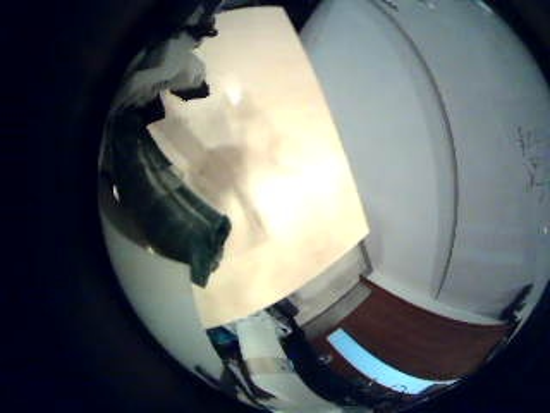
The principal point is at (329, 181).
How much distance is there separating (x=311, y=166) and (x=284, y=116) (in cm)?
10.3

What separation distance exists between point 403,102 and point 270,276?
761mm

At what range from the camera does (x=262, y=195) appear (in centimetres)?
18.6

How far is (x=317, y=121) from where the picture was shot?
0.790ft

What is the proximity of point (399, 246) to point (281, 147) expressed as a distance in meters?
1.087

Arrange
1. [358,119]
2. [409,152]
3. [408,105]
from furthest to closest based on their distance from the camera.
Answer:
[358,119]
[409,152]
[408,105]

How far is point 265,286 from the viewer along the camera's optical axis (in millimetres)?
177

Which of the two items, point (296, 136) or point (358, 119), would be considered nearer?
point (296, 136)

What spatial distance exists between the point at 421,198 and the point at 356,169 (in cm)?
47.3

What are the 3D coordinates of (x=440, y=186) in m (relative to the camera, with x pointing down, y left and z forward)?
(0.022, -0.534, 0.502)

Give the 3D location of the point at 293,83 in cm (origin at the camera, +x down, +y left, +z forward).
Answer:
(-19.5, 7.4, 21.1)

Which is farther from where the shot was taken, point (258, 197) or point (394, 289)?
point (394, 289)

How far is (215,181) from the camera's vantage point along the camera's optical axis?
0.147 meters

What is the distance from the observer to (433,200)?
55.3 centimetres

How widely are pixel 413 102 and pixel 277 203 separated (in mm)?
652

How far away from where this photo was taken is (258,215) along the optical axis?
182 mm

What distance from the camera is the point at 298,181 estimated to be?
0.220m

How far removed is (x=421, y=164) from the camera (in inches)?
21.46

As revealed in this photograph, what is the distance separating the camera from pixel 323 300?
1.083 metres

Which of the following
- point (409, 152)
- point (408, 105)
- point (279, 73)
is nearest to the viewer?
point (279, 73)

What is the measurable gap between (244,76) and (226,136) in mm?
120

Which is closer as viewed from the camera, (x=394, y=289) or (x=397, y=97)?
(x=397, y=97)

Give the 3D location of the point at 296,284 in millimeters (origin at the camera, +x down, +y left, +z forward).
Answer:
(205, 68, 209)
